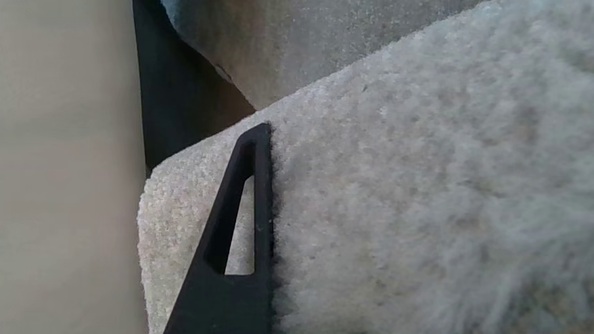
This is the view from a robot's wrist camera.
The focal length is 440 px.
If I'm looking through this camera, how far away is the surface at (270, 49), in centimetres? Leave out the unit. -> 35.9
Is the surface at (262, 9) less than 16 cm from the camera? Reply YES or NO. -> NO
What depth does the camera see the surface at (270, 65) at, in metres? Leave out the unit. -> 0.364
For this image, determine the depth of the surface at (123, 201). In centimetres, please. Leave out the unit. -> 32.8
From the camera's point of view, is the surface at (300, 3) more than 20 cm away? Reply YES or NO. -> YES
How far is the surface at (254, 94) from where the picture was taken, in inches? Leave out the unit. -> 15.5
